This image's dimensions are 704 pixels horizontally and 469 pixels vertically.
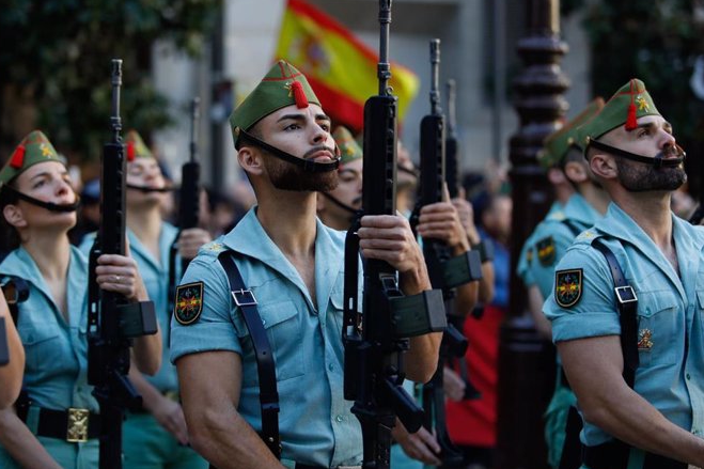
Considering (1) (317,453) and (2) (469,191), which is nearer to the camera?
(1) (317,453)

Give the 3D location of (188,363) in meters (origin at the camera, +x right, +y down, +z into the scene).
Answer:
(-0.51, 0.40, 4.44)

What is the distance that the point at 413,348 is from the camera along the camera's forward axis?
450cm

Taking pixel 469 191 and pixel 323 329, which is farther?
pixel 469 191

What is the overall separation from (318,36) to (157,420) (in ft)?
22.8

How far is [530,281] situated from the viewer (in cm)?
744

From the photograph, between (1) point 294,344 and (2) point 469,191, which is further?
(2) point 469,191

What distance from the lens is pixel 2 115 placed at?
47.0ft

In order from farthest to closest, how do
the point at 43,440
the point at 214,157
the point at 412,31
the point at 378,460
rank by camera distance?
the point at 412,31
the point at 214,157
the point at 43,440
the point at 378,460

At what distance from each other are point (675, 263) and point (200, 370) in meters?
1.75

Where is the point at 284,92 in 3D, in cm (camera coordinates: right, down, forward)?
(-22, -47, 473)

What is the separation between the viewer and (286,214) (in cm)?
472

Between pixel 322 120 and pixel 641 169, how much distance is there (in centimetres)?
118

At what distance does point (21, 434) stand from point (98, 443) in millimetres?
448

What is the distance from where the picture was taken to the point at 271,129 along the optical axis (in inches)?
185

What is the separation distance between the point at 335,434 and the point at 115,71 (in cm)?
222

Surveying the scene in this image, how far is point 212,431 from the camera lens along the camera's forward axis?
14.2 ft

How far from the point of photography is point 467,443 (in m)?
10.9

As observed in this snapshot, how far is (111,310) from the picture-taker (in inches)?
231

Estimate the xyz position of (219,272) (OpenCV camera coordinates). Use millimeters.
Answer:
(-422, 123, 4537)

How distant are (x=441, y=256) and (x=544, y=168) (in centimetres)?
200

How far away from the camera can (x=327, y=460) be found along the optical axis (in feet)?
14.6

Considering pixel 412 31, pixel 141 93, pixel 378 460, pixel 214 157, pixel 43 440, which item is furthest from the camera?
pixel 412 31
